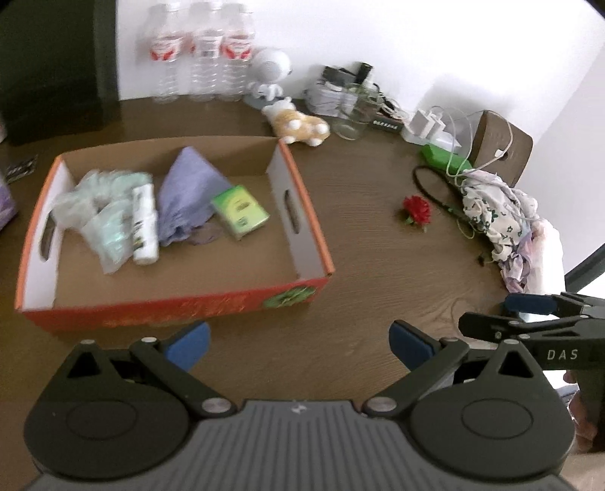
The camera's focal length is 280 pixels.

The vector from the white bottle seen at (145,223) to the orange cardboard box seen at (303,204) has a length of 19 centimetres.
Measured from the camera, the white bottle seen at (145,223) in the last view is 29 centimetres away.
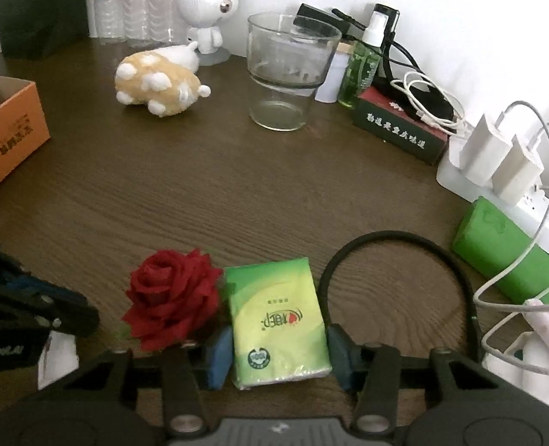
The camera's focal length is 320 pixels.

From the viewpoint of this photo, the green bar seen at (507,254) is 22 centimetres away.
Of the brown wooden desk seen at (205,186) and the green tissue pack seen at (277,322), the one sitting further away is the brown wooden desk.
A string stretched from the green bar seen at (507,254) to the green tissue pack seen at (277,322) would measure 21 centimetres.
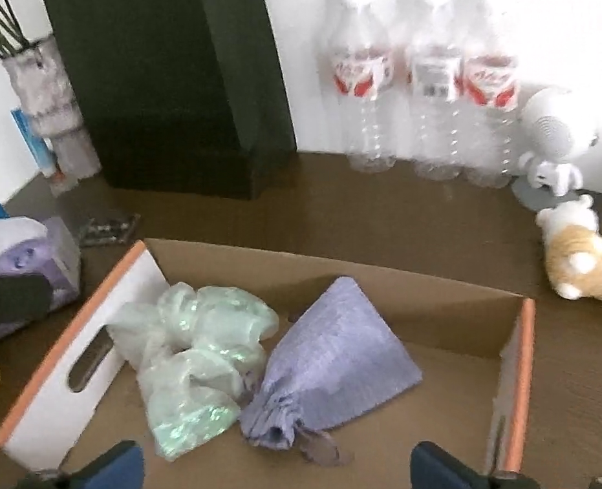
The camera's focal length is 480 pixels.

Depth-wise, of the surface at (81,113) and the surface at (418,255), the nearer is the surface at (418,255).
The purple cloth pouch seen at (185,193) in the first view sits 32 centimetres from the camera.
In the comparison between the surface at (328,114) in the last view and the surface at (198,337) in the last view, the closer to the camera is the surface at (198,337) in the last view.
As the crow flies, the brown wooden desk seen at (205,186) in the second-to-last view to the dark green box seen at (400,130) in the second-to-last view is 22 centimetres.
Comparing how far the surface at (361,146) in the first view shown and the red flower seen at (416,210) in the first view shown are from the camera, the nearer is the red flower seen at (416,210) in the first view shown.
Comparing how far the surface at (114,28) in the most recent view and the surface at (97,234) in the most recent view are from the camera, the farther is the surface at (97,234) in the most recent view.
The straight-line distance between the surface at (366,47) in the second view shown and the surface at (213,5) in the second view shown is 20 centimetres.
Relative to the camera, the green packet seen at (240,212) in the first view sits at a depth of 36 centimetres.
